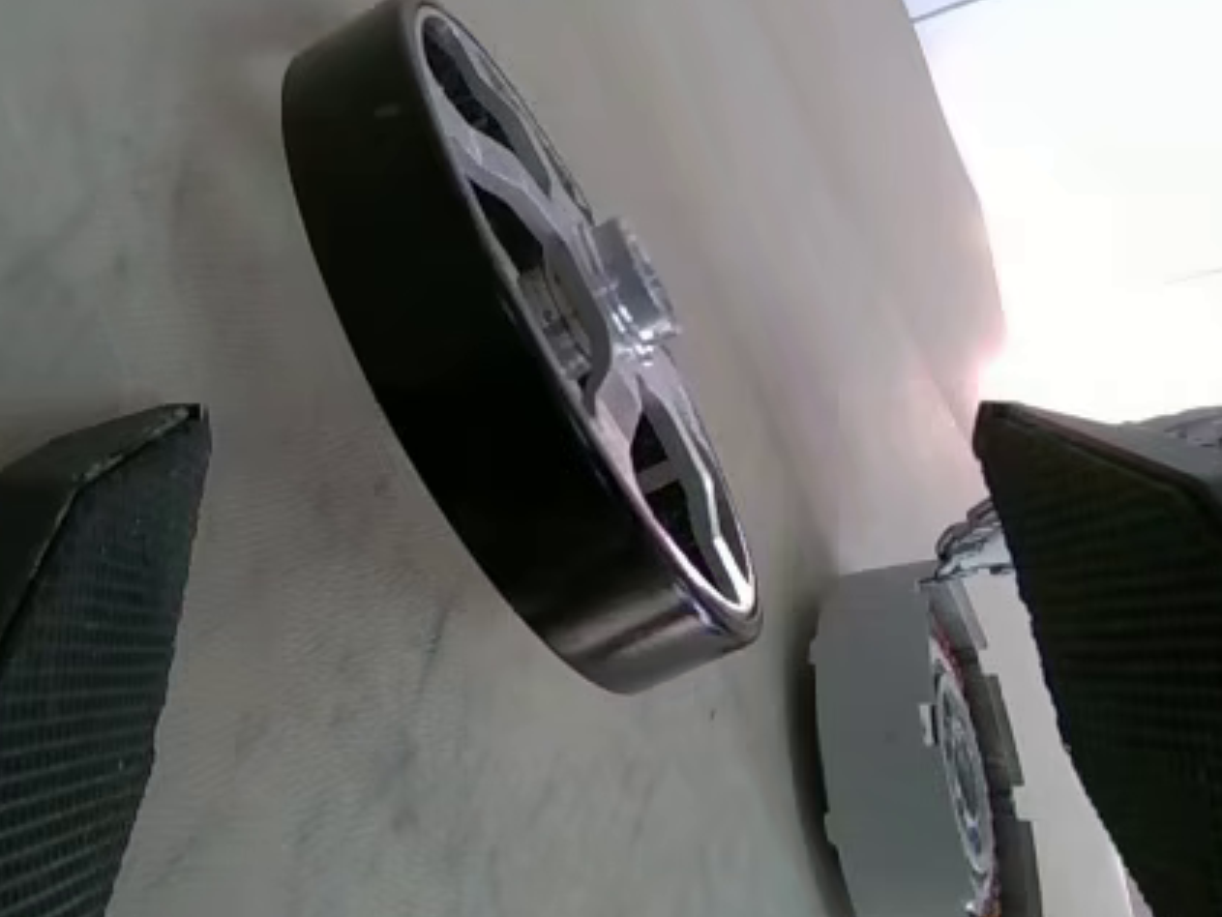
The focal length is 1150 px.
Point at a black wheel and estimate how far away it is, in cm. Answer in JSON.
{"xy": [509, 320], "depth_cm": 9.9}
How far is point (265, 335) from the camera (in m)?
0.126
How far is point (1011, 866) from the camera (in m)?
0.257
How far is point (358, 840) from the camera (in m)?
0.120
